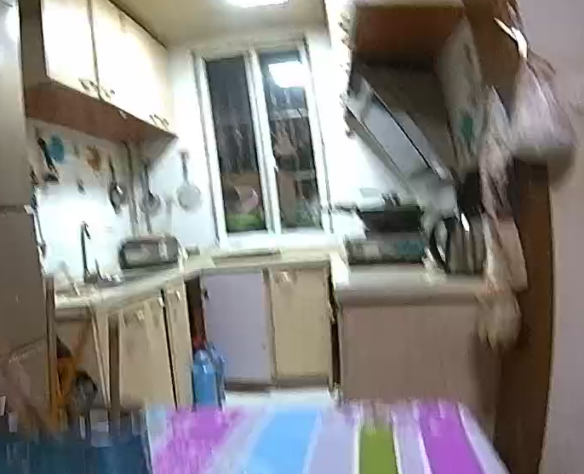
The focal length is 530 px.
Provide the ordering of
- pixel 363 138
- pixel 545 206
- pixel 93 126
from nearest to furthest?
pixel 545 206 → pixel 93 126 → pixel 363 138

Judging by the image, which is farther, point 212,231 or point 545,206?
point 212,231

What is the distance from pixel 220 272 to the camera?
3116mm

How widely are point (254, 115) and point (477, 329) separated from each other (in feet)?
8.15

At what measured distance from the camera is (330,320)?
3014 millimetres

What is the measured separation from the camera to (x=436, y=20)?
1.69m

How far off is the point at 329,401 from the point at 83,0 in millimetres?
2427

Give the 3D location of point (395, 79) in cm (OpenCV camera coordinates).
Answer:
(46.0, -67.7, 214.9)

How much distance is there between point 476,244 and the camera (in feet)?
5.40

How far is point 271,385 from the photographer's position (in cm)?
309.0

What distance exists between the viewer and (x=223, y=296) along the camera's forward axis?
3096 mm

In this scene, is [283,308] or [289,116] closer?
[283,308]

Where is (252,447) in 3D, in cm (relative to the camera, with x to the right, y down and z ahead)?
(-4.3, 25.4, 60.2)

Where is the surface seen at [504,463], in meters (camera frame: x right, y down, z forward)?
(0.709, 0.654, 1.458)

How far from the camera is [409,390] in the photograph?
5.149ft

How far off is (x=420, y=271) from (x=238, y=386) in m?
1.69

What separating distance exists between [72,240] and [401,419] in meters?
2.36

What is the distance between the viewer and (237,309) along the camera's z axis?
3.09 meters

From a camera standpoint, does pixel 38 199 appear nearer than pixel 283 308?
Yes

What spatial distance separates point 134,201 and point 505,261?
8.884 feet

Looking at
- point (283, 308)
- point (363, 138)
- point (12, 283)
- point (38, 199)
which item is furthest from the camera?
point (363, 138)

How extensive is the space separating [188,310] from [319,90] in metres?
1.75

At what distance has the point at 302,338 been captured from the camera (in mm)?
3059
